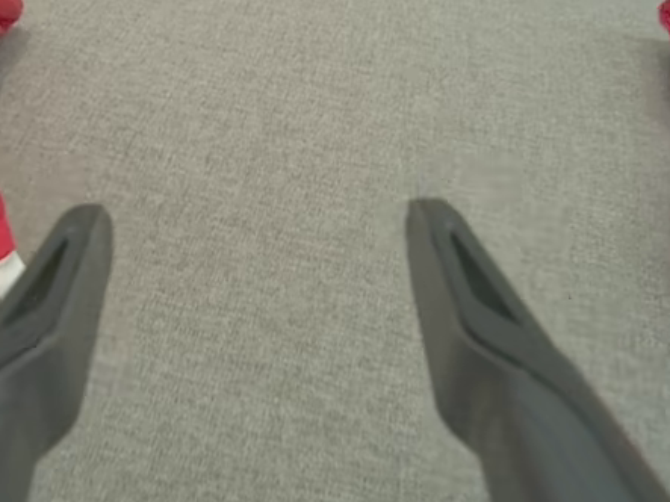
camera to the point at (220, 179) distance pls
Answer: Close to 0.232 meters.
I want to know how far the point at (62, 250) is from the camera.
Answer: Roughly 0.093 meters.
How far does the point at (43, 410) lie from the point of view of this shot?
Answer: I'd estimate 0.080 meters.
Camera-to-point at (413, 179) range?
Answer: The camera is 0.244 meters from the point at (413, 179).
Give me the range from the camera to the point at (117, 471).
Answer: I'd say 0.179 meters.
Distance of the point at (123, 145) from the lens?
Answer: Depth: 0.233 meters.
